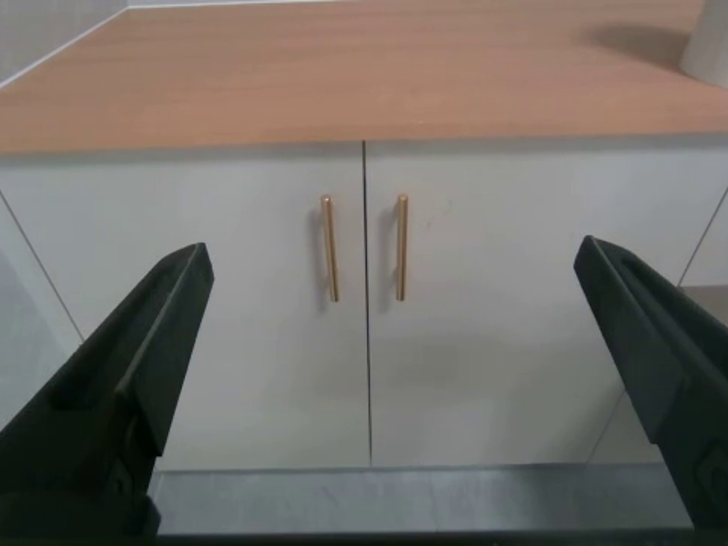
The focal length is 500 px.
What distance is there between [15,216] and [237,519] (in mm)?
710

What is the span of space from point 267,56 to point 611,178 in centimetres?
48.3

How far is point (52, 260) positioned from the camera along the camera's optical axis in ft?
1.959

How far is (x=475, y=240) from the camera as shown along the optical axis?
59.7 cm

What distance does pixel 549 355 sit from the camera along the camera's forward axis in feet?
2.439

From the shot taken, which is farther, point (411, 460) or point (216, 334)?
point (411, 460)

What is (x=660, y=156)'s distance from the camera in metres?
0.528

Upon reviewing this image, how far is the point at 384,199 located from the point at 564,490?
792 mm

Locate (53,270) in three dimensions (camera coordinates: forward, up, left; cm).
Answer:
(60.8, 0.3, 39.2)

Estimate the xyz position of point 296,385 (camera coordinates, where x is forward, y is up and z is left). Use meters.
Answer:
(0.776, -0.181, 0.108)

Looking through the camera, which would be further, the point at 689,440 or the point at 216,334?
the point at 216,334

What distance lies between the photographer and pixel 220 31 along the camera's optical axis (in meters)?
0.805

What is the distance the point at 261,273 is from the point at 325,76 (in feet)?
0.860

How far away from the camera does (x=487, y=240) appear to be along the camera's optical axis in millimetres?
598

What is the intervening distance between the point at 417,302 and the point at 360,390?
0.210 meters

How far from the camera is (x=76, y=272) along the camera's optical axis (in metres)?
0.610

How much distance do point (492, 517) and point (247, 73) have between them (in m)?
0.910

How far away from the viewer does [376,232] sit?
58.5 centimetres

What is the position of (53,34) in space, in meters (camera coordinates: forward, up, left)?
(0.687, 0.341, 0.443)

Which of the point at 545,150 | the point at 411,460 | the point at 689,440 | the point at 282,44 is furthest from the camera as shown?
the point at 411,460

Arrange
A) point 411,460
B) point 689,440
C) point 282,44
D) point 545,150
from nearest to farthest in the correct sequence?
point 689,440
point 545,150
point 282,44
point 411,460

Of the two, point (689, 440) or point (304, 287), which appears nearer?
point (689, 440)

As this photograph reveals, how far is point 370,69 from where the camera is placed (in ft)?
2.099
